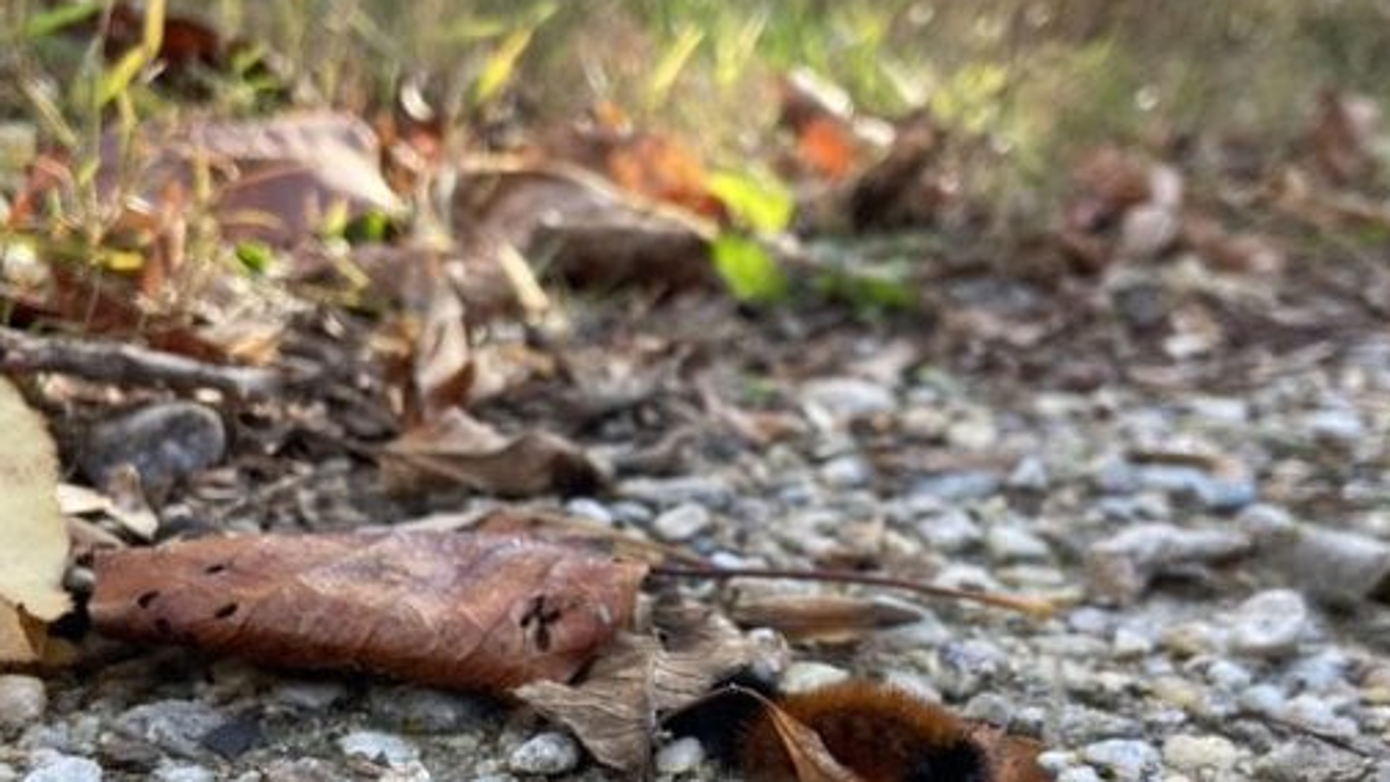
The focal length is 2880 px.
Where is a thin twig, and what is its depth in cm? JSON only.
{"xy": [879, 585], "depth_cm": 37.4}
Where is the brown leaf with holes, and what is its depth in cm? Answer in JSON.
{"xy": [378, 601], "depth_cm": 33.0}
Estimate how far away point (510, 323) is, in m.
0.491
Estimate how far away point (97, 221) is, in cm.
41.8
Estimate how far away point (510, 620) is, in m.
0.332
